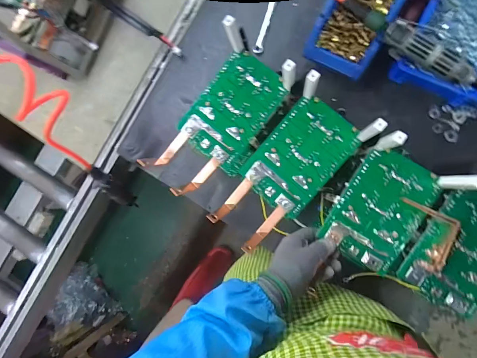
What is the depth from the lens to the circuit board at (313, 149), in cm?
45.7
